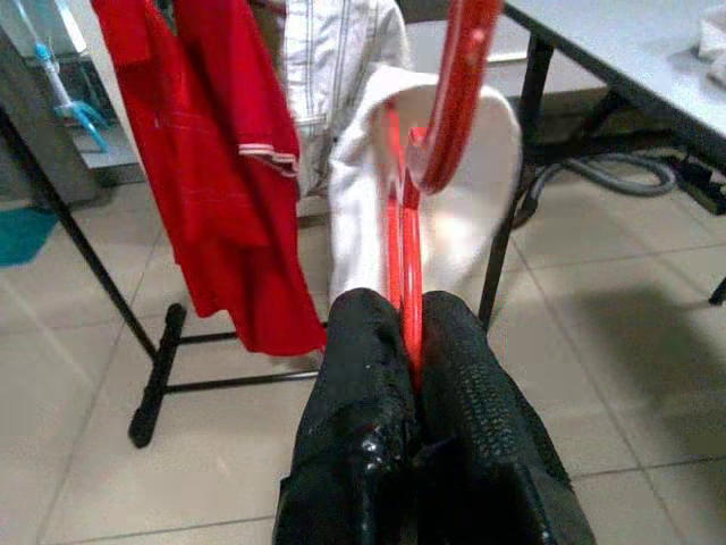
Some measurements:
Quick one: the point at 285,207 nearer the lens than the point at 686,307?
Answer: yes
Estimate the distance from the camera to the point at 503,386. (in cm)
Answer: About 6.5 cm from the camera.
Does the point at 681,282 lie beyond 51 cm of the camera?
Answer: yes
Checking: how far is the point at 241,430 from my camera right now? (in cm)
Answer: Roughly 92.0 cm from the viewpoint.
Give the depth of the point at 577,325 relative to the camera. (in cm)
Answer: I'd say 99.8 cm.
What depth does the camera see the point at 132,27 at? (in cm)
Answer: Approximately 48.7 cm.
